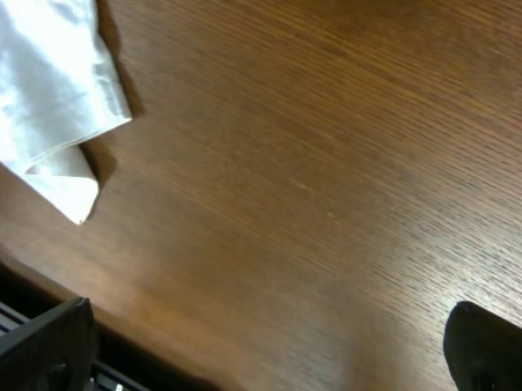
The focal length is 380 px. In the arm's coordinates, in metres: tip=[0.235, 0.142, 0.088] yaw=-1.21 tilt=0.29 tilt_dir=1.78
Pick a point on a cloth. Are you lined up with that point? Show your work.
Cloth: pixel (10, 74)
Spot straight below the gripper: (329, 179)
Gap right in the picture ≈ -0.189 m
Gap up in the picture ≈ 0.043 m
Picture right, in the arm's axes = (cos(yaw), sin(yaw)) = (cos(-1.21), sin(-1.21)) = (0.353, -0.936)
Picture up, in the arm's axes = (-sin(yaw), cos(yaw)) = (0.936, 0.353)
Move = gap right * picture right + gap up * picture up = -0.189 * (0.353, -0.936) + 0.043 * (0.936, 0.353) = (-0.026, 0.192) m
Target = tip + move = (0.235, 0.142) + (-0.026, 0.192) = (0.209, 0.334) m
Length of the move = sqrt((-0.026)^2 + 0.192^2) = 0.194 m
Lined up (within 0.02 m)? 0.194 >= 0.02, so no
